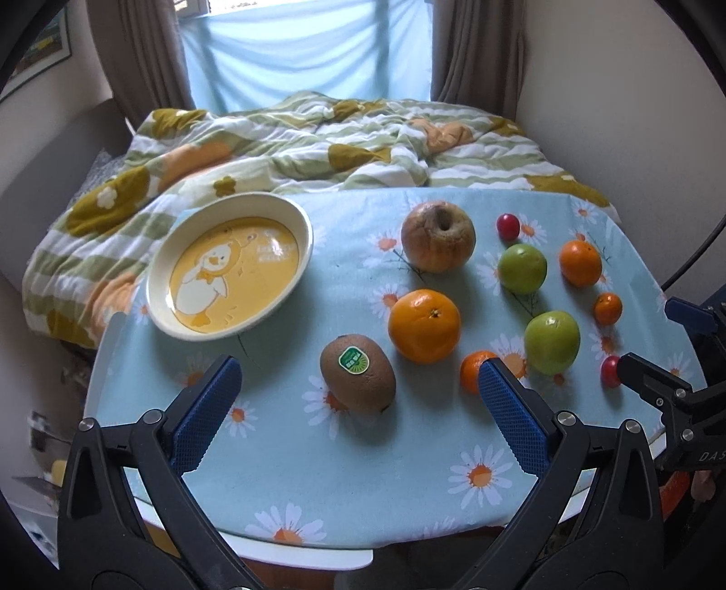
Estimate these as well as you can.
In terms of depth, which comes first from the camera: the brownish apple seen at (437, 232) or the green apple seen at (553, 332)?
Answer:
green apple
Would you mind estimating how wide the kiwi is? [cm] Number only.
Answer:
4.8
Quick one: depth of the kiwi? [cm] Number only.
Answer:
18.6
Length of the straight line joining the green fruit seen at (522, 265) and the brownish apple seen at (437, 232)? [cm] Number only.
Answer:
9.0
